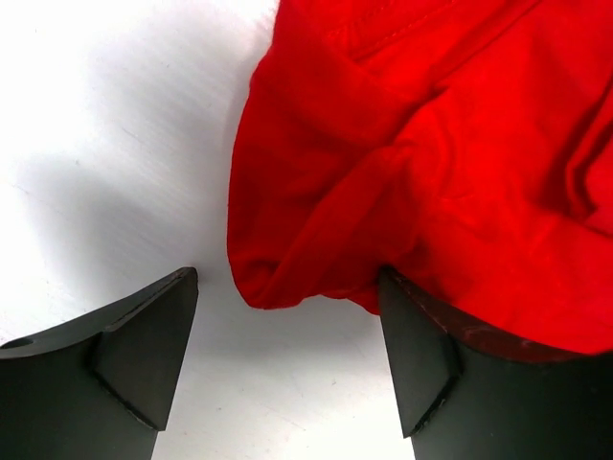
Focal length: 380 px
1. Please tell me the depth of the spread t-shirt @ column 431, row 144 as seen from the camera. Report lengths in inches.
4.9in, roughly.
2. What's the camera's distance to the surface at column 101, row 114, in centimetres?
The surface at column 101, row 114 sits about 12.4cm away.
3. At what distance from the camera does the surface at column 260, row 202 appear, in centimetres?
Approximately 13.1cm.
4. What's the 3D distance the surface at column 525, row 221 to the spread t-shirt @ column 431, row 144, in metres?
The distance is about 0.049m.
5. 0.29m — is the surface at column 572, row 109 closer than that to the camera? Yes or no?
yes
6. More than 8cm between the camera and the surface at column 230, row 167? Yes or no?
yes
